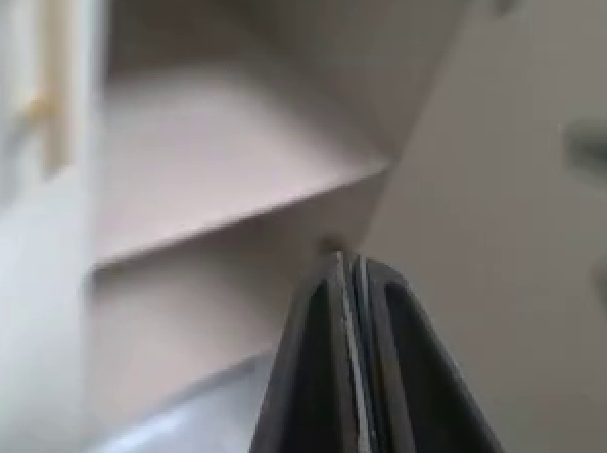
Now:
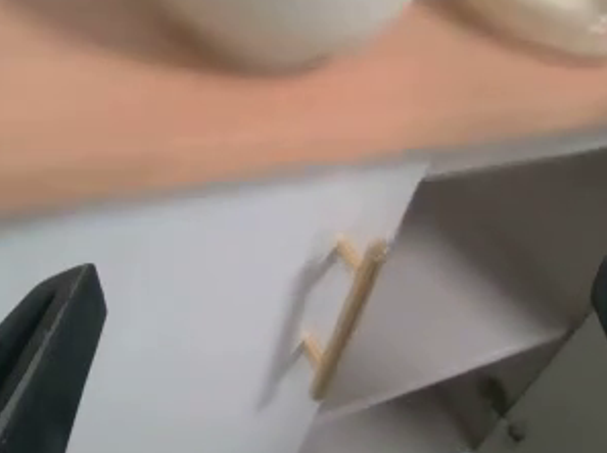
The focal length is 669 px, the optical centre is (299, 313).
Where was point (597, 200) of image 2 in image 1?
[398, 12]
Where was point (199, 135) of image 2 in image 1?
out of view
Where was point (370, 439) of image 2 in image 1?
[209, 315]
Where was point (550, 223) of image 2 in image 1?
[359, 49]
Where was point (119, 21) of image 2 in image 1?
out of view
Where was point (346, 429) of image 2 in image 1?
[182, 306]
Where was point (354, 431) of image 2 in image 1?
[191, 308]
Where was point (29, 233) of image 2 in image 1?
out of view
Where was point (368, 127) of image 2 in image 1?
out of view
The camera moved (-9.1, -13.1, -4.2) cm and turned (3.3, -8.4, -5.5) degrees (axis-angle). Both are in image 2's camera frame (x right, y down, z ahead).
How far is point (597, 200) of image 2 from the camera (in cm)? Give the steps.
Match in image 1: (398, 12)
Lens distortion: small
With the camera's turn undone = (398, 12) rotated by (-3.3, 8.4, 5.5) degrees = (525, 63)
Shift in y = 63 − 200 = -137 px
Pixels from centre = 63 − 313 = -250 px
Depth = (focal length × move down − pixels from centre × move ahead) / shift = (669 × (-13.1) − (-250) × (-4.2)) / (-137) = (-8763.9 − 1050) / (-137) = -9813.9 / (-137) = 71.6 cm
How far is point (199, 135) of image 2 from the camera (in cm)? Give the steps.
Match in image 1: out of view, so can't triangulate
Depth by eye ≈ 24.4 cm
